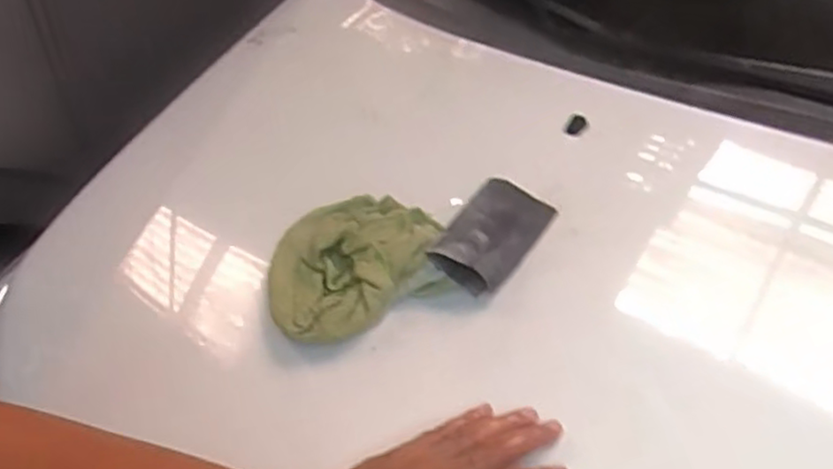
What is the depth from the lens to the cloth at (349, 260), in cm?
62.3
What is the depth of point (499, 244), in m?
0.604
